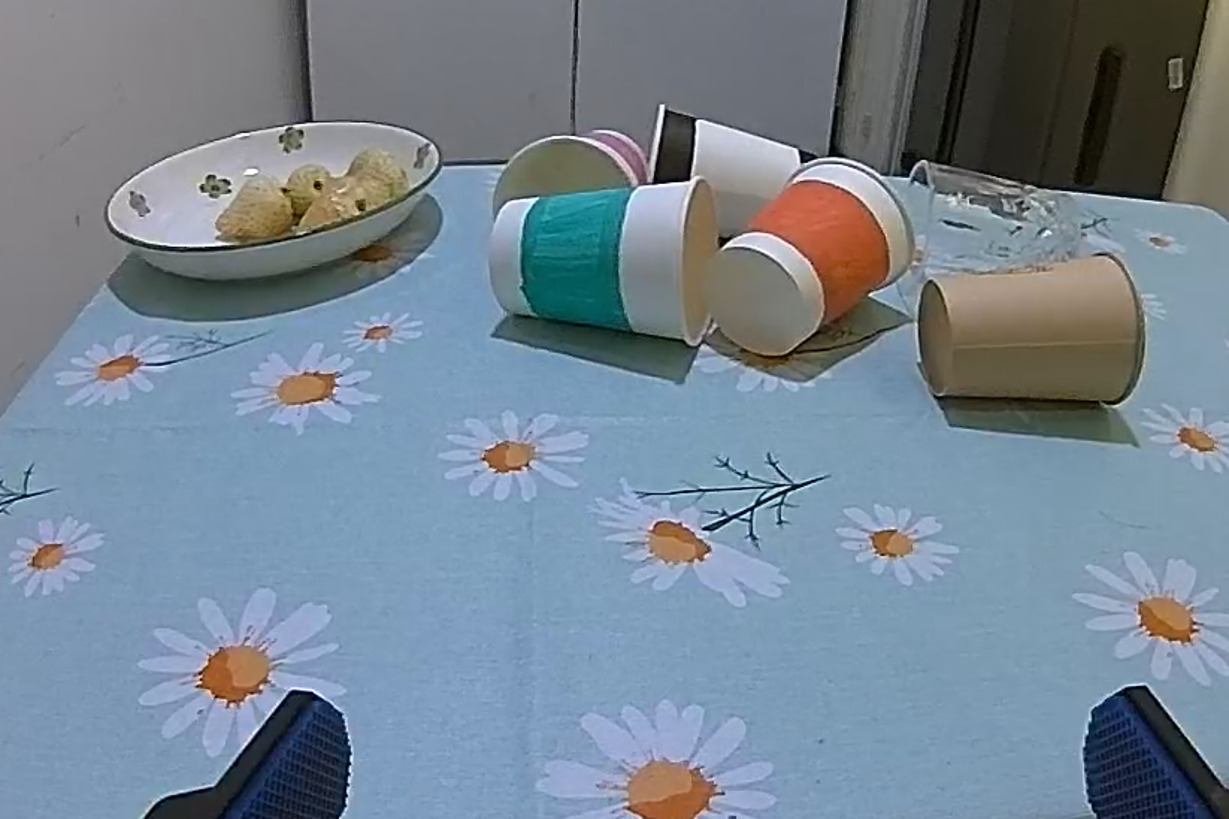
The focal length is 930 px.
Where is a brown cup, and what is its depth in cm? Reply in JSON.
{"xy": [1031, 326], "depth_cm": 36.6}
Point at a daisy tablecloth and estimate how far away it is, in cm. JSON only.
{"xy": [568, 609], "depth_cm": 27.9}
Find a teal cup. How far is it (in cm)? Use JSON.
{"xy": [602, 262], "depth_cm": 37.9}
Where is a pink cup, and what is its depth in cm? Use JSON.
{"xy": [568, 163], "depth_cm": 42.7}
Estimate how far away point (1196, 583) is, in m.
0.309
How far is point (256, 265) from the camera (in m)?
0.415
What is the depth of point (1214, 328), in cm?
49.4
